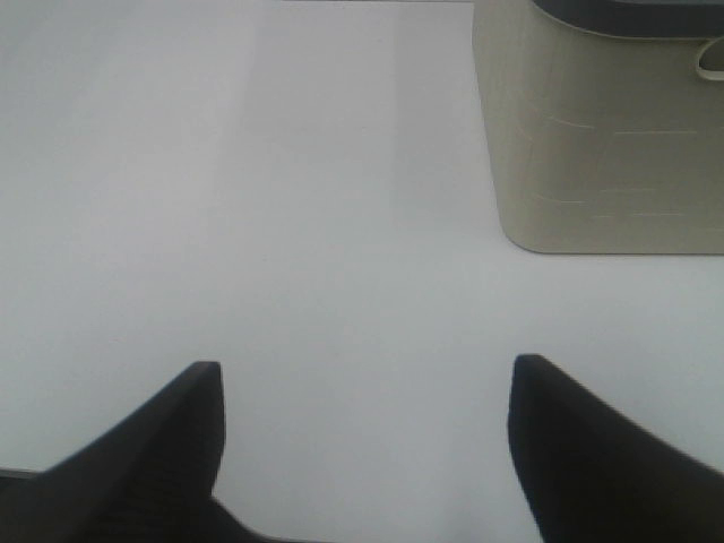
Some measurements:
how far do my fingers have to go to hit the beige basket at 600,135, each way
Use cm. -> Right by 14.2 cm, up by 1.8 cm, forward by 22.8 cm.
